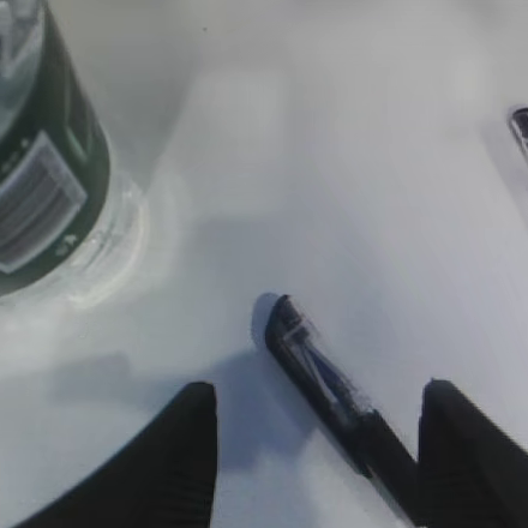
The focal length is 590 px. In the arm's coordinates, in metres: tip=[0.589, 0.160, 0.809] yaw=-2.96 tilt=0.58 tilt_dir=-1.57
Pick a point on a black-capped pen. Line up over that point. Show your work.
Black-capped pen: at (327, 378)
Spot straight below the gripper: (301, 415)
Gap right in the picture ≈ 0.006 m
Gap up in the picture ≈ 0.010 m
Picture right, in the arm's axes = (cos(yaw), sin(yaw)) = (cos(-2.96), sin(-2.96)) = (-0.984, -0.181)
Picture up, in the arm's axes = (-sin(yaw), cos(yaw)) = (0.181, -0.984)
Move = gap right * picture right + gap up * picture up = 0.006 * (-0.984, -0.181) + 0.010 * (0.181, -0.984) = (-0.004, -0.011) m
Target = tip + move = (0.589, 0.160) + (-0.004, -0.011) = (0.585, 0.149) m
Length of the move = sqrt((-0.004)^2 + (-0.011)^2) = 0.012 m
Already lined up (within 0.02 m)? 0.012 < 0.02, so yes
